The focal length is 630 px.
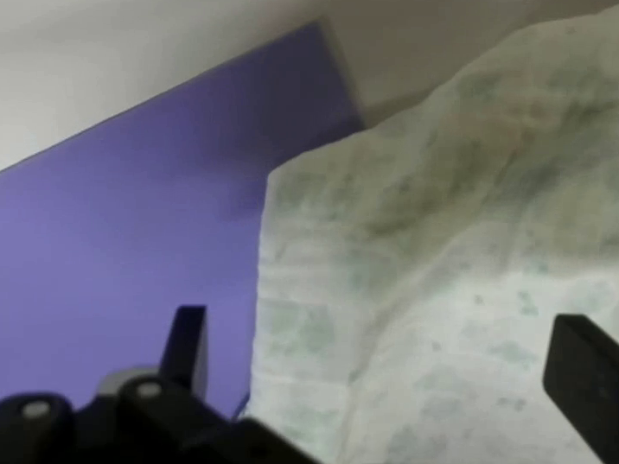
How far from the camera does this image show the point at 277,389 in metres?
0.20

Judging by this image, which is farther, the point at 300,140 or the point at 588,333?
the point at 300,140

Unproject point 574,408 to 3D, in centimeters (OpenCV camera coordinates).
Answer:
(6.1, 4.1, 15.0)

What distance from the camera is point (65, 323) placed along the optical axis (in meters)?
0.22

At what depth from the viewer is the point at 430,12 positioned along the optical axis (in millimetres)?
208

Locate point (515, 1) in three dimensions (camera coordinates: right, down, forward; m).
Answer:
(0.064, -0.073, 0.210)

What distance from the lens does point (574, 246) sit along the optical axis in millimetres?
200

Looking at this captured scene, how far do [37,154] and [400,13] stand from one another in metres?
0.13

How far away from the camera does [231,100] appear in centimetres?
20.8

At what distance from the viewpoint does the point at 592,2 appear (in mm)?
212

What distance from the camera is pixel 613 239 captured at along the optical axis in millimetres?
200

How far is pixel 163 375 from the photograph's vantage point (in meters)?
0.12

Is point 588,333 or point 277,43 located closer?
point 588,333

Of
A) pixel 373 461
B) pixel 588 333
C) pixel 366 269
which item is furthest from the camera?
pixel 373 461

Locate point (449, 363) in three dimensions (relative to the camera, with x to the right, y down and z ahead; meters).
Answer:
(0.048, 0.045, 0.221)

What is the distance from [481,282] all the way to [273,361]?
0.231 ft

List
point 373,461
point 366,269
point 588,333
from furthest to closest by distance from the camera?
point 373,461 → point 366,269 → point 588,333

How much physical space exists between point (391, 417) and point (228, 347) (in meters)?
0.06

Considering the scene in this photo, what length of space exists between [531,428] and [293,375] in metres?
0.10

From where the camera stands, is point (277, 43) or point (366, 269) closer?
point (366, 269)

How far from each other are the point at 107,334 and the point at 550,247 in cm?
15.3

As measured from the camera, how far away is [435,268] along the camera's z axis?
0.20 m

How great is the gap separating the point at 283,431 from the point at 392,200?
7.9cm
